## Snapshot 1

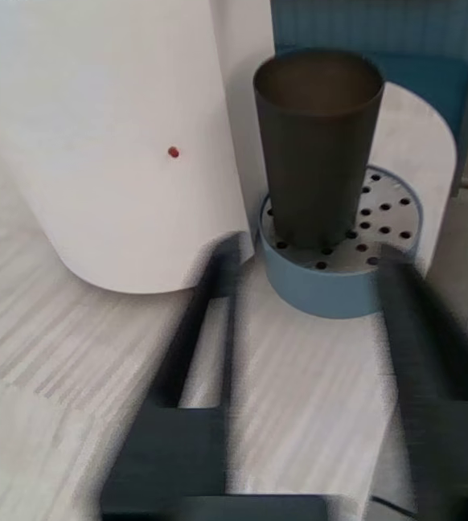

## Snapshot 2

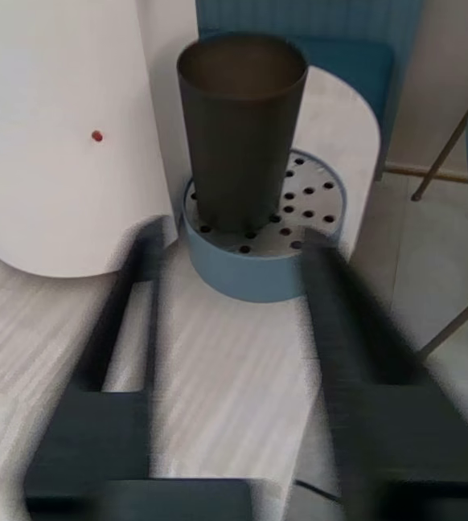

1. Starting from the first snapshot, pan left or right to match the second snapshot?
right
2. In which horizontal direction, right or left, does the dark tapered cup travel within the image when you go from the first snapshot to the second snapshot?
left
